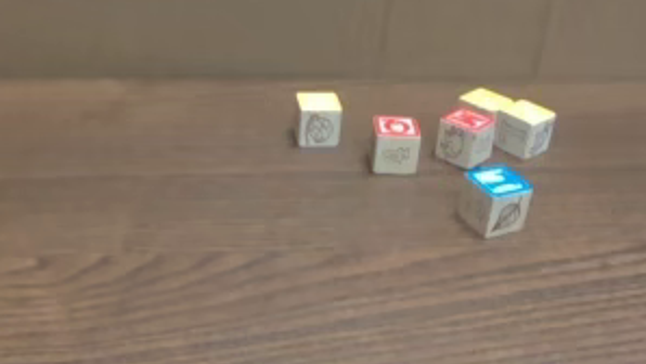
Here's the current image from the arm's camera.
What is the distance between the camera and the spot at <174, 313>?
A: 35.2 cm
B: 20.1 cm
C: 61.7 cm
D: 108.1 cm
A
how far away is the spot at <20, 135> from the camera in this shot
A: 97.0 cm
B: 49.9 cm
C: 25.7 cm
B
depth from camera for the spot at <252, 209>
A: 43.9 cm
B: 172.8 cm
C: 22.1 cm
D: 87.1 cm
A
Given the spot at <317, 163> and the spot at <66, 202>, return the one closer to the camera.
A: the spot at <317, 163>
B: the spot at <66, 202>
B
Range to the spot at <618, 72>?
A: 145.9 cm
B: 68.1 cm
C: 670.3 cm
D: 312.7 cm
B
